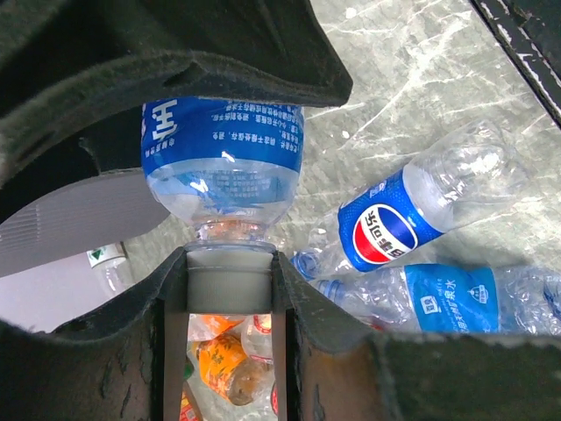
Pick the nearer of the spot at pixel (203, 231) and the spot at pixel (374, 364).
The spot at pixel (374, 364)

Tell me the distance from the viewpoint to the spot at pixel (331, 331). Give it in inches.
Roughly 2.9 inches

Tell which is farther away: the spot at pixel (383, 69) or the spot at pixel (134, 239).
The spot at pixel (134, 239)

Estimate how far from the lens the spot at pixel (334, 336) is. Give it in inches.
Roughly 2.8 inches

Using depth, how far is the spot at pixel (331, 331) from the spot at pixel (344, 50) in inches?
Roughly 13.0 inches

